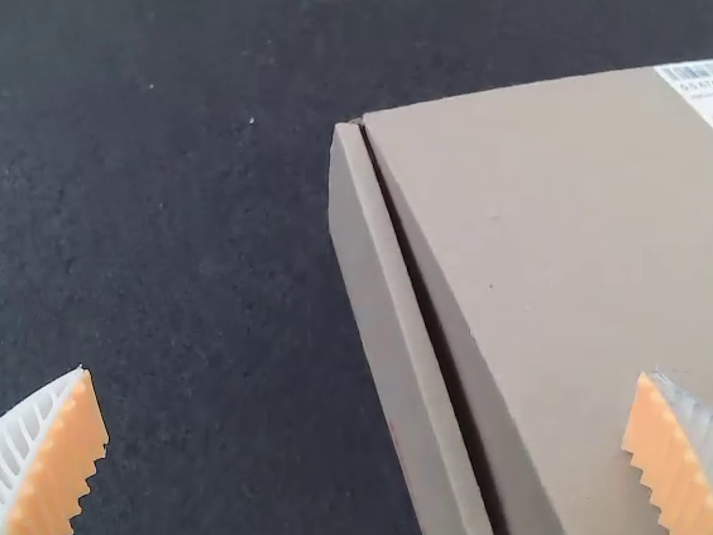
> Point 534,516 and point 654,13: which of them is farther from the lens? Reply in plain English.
Depth comparison of point 534,516 and point 654,13: the farther is point 654,13.
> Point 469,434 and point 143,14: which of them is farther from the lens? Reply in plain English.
Depth comparison of point 469,434 and point 143,14: the farther is point 143,14.
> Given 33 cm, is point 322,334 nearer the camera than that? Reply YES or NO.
YES.
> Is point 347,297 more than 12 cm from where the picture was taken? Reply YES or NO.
YES.
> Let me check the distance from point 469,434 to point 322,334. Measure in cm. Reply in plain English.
Between point 469,434 and point 322,334, the distance is 10.1 cm.
